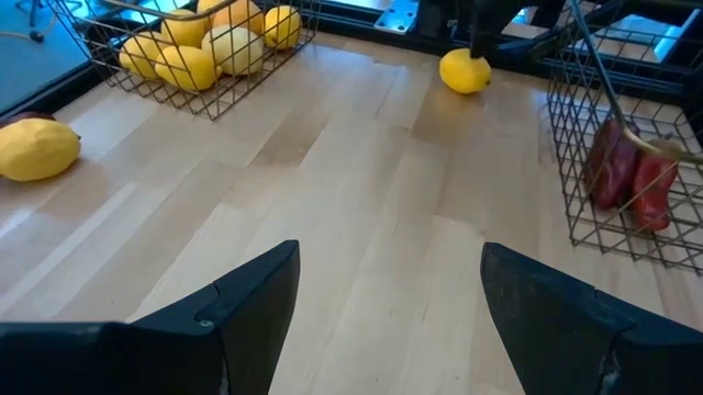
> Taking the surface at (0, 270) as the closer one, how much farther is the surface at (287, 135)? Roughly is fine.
12 cm.
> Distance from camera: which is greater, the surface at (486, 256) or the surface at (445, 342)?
The surface at (445, 342).
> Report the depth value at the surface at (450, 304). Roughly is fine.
27 cm.
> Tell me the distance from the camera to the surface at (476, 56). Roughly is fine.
40 cm.
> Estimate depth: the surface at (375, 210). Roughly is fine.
33 cm.
